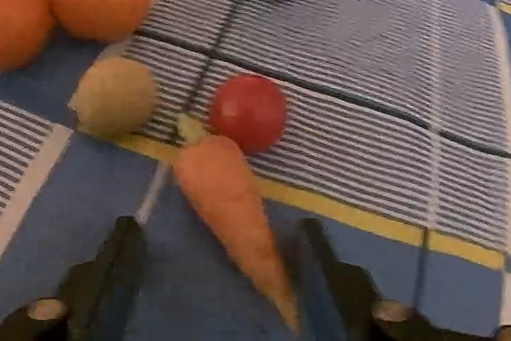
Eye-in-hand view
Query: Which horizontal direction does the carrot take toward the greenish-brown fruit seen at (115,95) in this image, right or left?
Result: left
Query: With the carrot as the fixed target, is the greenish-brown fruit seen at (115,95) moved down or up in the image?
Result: down
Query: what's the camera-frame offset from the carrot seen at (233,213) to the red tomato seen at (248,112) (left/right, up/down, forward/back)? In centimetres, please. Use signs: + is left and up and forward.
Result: (-0.5, +2.8, +1.3)
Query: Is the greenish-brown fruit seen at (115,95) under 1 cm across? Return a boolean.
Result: false
